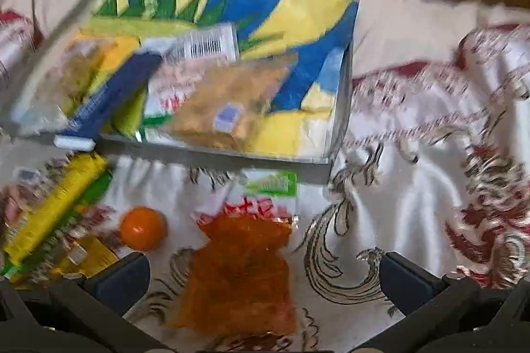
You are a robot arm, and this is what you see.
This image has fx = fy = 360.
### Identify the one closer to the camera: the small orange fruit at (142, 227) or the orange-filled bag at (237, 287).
the orange-filled bag

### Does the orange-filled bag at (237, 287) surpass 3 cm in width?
yes

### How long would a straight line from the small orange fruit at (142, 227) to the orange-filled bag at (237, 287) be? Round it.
9 cm

